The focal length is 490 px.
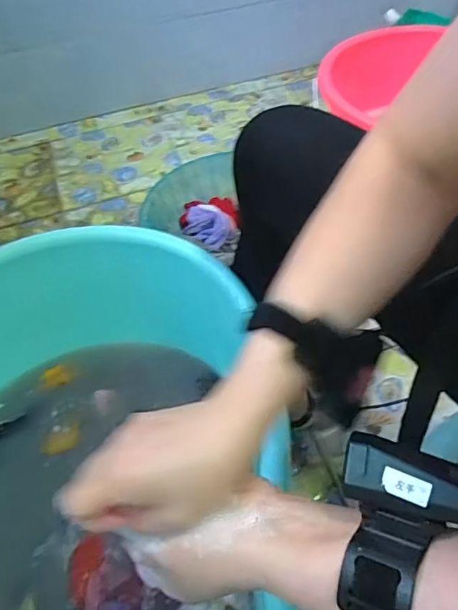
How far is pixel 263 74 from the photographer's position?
4.512 feet

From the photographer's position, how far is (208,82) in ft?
4.46

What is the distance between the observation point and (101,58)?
1.21 meters

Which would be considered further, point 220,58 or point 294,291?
point 220,58

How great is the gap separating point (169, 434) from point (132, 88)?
122.4 centimetres

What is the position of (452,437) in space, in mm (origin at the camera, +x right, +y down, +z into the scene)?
(280, 164, 606)

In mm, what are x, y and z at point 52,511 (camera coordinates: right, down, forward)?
(-215, 253, 626)

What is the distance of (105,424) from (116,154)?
738 millimetres

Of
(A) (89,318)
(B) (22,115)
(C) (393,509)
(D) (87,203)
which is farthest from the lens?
(B) (22,115)

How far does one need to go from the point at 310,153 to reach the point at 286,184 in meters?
0.06

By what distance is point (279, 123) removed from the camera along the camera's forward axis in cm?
51.6

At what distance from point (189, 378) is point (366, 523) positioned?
48.1 centimetres

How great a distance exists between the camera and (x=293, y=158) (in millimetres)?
565

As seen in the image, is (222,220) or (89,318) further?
(222,220)

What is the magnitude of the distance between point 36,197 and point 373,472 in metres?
1.03

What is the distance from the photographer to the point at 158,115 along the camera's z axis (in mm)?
1280

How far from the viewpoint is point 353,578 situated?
248mm

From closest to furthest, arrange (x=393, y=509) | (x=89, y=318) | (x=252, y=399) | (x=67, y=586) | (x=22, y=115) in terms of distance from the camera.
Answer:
(x=393, y=509)
(x=252, y=399)
(x=67, y=586)
(x=89, y=318)
(x=22, y=115)

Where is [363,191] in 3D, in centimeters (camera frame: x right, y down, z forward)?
(8.0, -6.8, 28.4)

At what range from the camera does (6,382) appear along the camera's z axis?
0.71 meters

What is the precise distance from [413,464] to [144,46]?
1243 millimetres

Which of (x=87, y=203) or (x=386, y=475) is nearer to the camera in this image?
(x=386, y=475)

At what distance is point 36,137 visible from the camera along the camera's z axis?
48.77 inches
